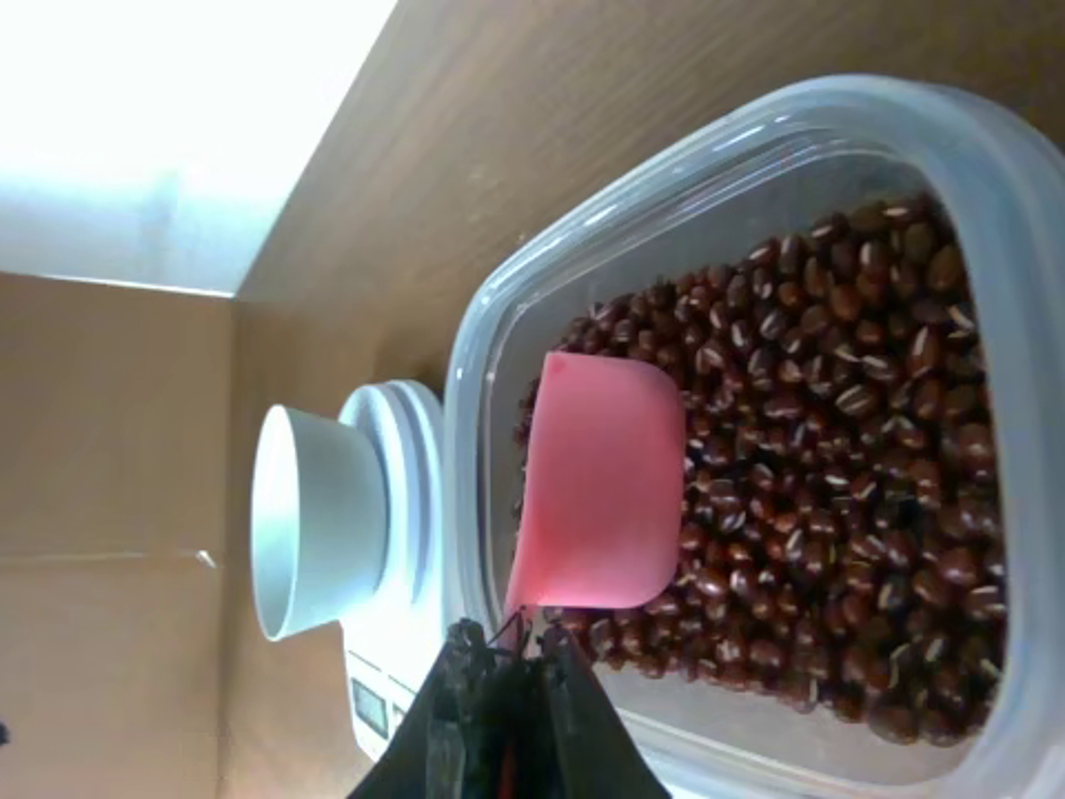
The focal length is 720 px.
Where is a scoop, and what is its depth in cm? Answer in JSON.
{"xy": [593, 562], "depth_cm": 10.4}
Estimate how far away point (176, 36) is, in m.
0.56
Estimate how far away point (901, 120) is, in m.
0.09
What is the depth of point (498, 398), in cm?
21.0
